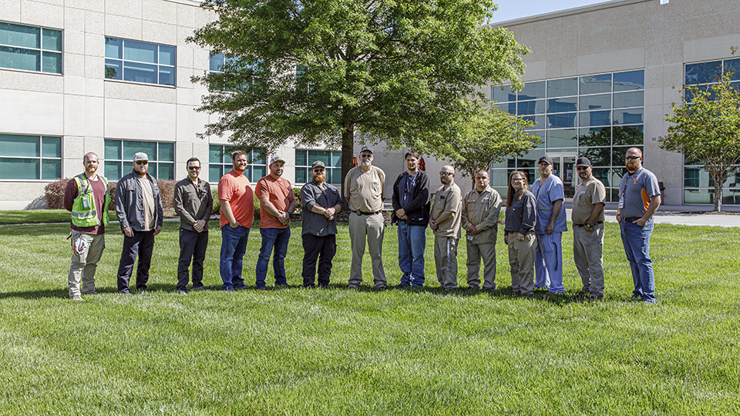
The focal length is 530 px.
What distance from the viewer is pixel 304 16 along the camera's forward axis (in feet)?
54.6

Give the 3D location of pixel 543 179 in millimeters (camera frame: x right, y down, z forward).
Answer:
(2542, -423, 7797)

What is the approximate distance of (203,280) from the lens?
8562 millimetres

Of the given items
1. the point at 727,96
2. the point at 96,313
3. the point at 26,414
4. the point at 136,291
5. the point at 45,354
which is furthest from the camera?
the point at 727,96

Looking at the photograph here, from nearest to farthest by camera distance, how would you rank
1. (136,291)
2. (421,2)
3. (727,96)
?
(136,291), (421,2), (727,96)

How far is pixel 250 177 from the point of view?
3080 centimetres

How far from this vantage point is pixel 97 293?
727cm

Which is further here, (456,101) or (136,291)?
(456,101)

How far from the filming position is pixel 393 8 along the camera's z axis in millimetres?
17109

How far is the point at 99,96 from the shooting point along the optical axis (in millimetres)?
25609

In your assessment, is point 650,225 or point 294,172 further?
point 294,172

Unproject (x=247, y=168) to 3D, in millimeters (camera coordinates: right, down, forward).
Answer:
(-6835, -2221, 29828)

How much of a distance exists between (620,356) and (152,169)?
1041 inches

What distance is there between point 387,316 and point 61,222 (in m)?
16.8

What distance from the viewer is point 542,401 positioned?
3758mm

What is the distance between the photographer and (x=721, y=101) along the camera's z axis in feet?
77.4

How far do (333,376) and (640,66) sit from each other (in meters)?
32.3

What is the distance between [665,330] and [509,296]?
201 centimetres

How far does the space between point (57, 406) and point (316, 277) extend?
539 cm

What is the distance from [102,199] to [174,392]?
4316mm

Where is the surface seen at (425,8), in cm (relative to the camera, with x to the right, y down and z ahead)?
(176, -635, 1700)

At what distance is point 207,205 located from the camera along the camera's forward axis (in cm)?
792

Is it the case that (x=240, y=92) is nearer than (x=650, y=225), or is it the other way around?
(x=650, y=225)
